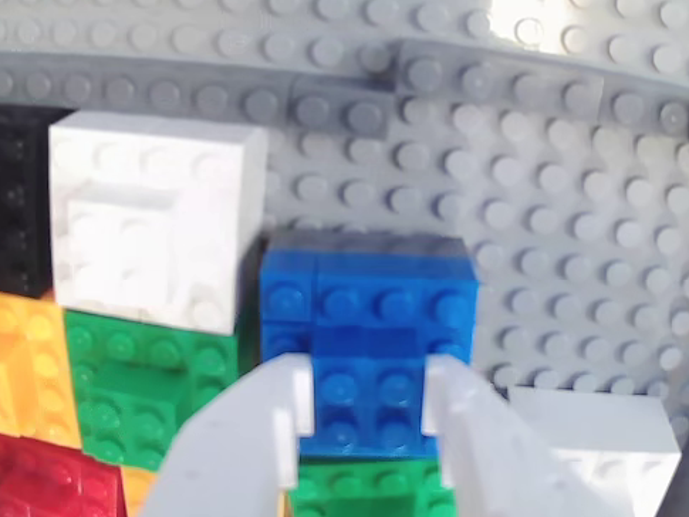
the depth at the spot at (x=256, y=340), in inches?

5.5 inches.

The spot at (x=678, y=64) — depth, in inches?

Estimated at 4.6 inches.

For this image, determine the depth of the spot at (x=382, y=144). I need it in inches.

Roughly 5.2 inches.

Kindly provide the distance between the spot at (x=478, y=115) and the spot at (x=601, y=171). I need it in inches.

~0.9 inches

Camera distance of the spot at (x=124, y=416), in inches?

It's roughly 4.8 inches from the lens.

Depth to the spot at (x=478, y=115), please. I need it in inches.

It's 5.0 inches away.

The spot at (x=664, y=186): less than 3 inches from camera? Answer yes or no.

no

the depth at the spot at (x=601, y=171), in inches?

Around 5.0 inches.

